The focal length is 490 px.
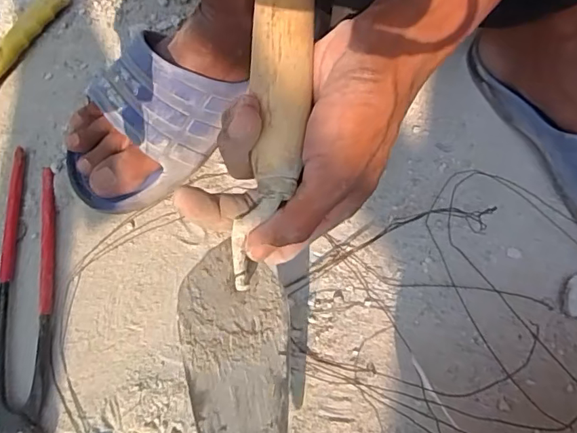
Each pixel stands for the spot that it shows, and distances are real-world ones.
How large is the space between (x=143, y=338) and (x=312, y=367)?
0.121 metres

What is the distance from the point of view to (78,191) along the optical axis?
38.2cm

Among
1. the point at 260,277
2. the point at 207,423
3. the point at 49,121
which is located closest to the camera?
the point at 207,423

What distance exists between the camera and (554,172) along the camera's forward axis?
39.0 centimetres

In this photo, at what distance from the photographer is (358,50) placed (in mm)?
242

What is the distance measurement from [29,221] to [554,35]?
1.371 ft

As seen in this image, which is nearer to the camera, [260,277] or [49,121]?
[260,277]

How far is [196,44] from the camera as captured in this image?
37.0cm

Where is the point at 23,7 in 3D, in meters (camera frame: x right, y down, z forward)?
(-0.272, -0.213, 0.481)

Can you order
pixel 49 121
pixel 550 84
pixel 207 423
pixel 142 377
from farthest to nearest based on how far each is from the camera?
1. pixel 49 121
2. pixel 550 84
3. pixel 142 377
4. pixel 207 423

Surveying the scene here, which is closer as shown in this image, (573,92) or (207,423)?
(207,423)

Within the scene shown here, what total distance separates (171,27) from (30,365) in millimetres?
329

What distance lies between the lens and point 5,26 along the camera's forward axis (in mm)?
477

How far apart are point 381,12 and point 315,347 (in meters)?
0.217

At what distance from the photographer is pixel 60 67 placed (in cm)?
45.6

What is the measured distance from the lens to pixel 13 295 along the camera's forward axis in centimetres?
35.4

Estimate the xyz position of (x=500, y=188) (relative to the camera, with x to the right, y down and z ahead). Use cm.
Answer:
(16.4, -2.3, 39.4)

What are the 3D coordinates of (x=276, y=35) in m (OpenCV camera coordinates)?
(-0.007, -0.094, 0.252)

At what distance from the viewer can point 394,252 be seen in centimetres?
37.8

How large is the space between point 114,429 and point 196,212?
0.170 m

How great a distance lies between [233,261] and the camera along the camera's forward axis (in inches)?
10.46

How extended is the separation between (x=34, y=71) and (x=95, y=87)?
104mm
